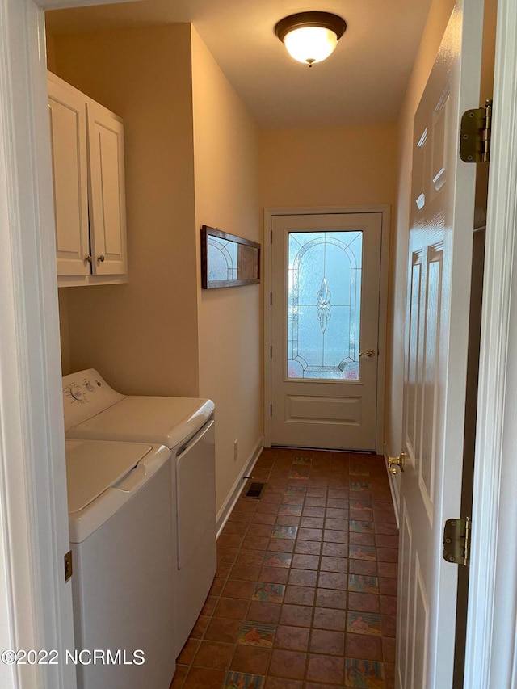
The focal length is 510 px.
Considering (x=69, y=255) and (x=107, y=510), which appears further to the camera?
(x=69, y=255)

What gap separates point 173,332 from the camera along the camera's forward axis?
257 cm

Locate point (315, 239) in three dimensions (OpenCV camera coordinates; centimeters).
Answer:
(47, -87, 422)

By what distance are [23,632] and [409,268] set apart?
1.47 metres

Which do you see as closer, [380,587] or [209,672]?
[209,672]

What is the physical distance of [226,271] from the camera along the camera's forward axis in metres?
3.05

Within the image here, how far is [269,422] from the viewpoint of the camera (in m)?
4.49

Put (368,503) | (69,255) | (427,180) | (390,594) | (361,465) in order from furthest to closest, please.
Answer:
(361,465), (368,503), (390,594), (69,255), (427,180)

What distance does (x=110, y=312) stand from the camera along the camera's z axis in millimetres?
2627

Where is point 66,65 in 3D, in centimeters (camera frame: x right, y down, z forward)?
(-95, -138, 252)

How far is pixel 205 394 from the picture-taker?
8.93 ft

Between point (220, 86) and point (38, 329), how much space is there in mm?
2439

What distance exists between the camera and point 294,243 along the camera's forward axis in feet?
14.0

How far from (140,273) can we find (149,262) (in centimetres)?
8

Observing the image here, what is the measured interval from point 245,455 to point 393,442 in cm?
109

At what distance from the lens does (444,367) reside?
97cm

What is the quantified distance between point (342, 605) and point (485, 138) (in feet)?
7.15

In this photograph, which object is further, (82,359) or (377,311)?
(377,311)

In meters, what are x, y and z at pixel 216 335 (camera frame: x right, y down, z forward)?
(-0.24, -0.05, 2.93)

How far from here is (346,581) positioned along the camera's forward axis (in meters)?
2.57

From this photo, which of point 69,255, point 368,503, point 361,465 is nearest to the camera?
point 69,255

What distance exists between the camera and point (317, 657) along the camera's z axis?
2070 mm

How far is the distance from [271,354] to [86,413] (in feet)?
7.74
